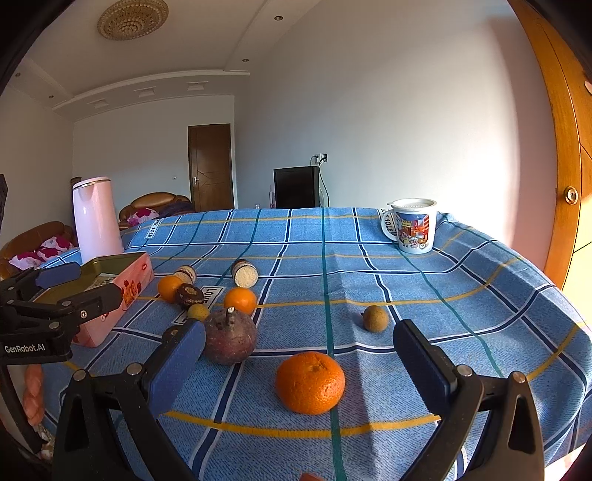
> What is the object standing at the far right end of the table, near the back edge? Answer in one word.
Mug
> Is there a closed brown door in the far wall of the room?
Yes, there is a closed brown door in the far wall.
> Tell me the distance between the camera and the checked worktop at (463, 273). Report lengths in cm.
28.8 cm.
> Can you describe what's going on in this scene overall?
A black gripper reaches over a table covered with a blue checked cloth, where oranges, a dark purple round item and a few small brown items are spread out. A patterned mug, a pale pink cylindrical container and a pink box also sit on the table. Behind it is a bright room with white walls, brown leather seating, a dark screen and a brown door.
